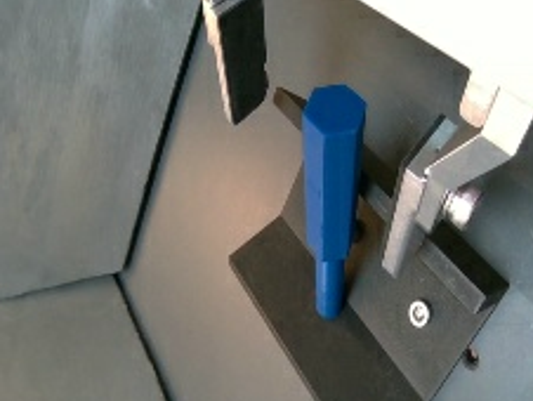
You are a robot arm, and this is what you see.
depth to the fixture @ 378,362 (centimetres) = 19.0
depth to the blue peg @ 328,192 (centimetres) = 13.8
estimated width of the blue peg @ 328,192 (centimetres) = 2.0
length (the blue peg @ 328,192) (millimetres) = 98
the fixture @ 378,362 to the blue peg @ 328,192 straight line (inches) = 3.4
